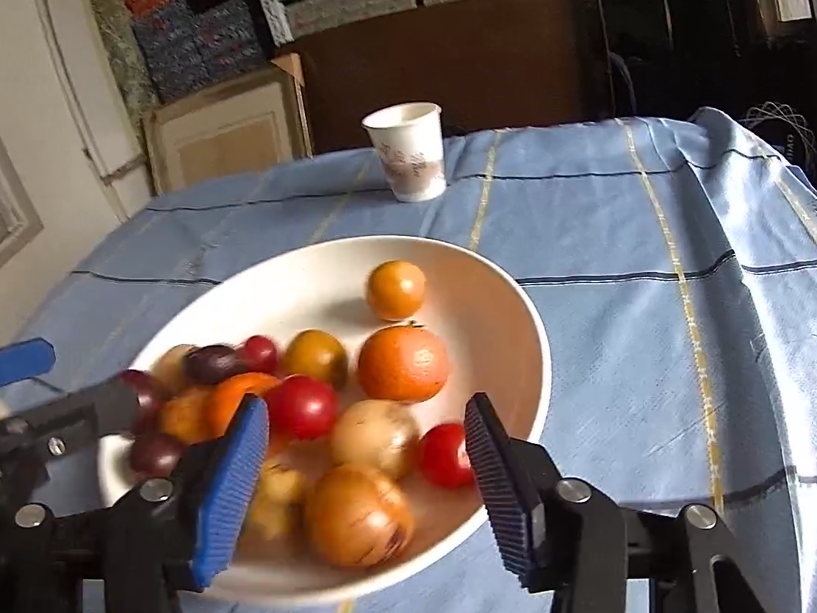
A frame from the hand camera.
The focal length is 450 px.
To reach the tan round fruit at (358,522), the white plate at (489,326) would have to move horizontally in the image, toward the left.
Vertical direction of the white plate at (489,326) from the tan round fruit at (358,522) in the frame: up
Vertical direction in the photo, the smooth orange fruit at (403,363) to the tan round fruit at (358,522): down.
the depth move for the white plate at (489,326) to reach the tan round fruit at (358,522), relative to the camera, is closer
